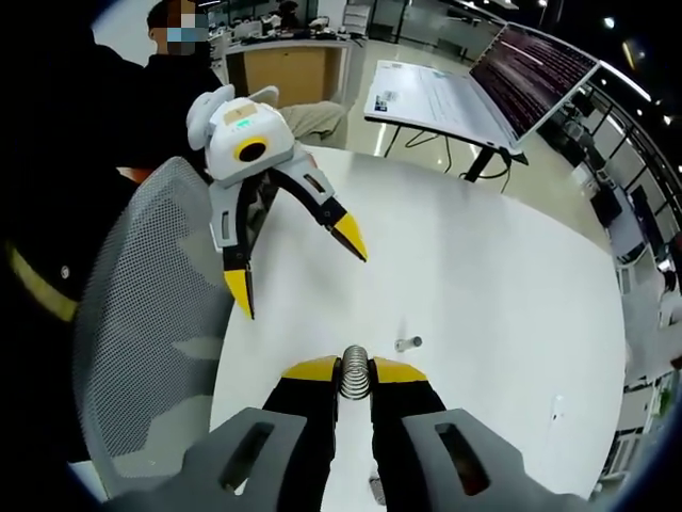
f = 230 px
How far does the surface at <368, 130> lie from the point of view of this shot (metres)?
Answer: roughly 1.755 metres
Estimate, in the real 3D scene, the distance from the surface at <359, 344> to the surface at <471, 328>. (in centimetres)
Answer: roughly 16.7 centimetres
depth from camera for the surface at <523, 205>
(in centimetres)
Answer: roughly 42.0 centimetres
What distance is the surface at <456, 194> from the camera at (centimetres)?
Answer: roughly 39.8 centimetres
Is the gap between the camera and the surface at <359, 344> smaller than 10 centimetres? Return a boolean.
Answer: false
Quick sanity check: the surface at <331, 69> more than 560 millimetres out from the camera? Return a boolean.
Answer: true
